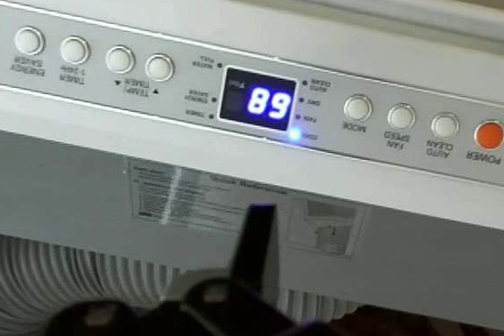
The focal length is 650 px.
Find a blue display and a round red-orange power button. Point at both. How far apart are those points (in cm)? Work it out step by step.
Blue display: pixel (256, 103), depth ≈ 37.2 cm
Round red-orange power button: pixel (490, 132), depth ≈ 37.3 cm
Gap in the image plane ≈ 13.5 cm
Depth gap = 37.3 − 37.2 = 0.1 cm
Straight-line distance = √(gap in the image plane² + depth gap²) = √(13.5² + 0.1²) = 13.5 cm
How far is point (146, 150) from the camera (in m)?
0.380
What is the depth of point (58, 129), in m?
0.377
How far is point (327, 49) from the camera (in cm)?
36.4
